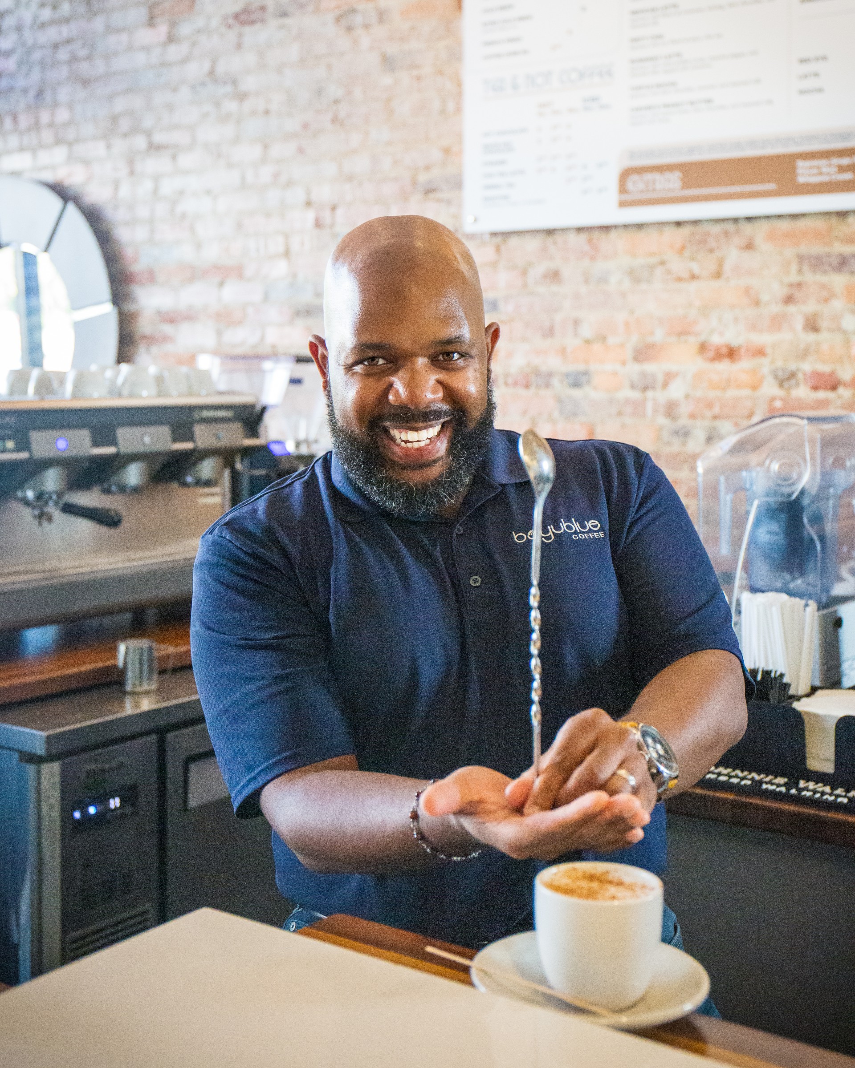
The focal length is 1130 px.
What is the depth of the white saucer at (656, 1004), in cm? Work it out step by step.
Endpoints: (470, 969), (709, 991)
Actual size ≈ 16.5 cm
Apparent size = √((709 - 470)² + (991 - 969)²) = 240 px
Distance from the camera = focal length · actual size / apparent size = 1130 · 16.5 / 240 = 77.7 cm
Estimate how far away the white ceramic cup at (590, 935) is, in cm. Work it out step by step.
Endpoints: (605, 862), (606, 1008)
Actual size ≈ 9.7 cm
Apparent size = √((606 - 605)² + (1008 - 862)²) = 146 px
Distance from the camera = focal length · actual size / apparent size = 1130 · 9.7 / 146 = 75.1 cm
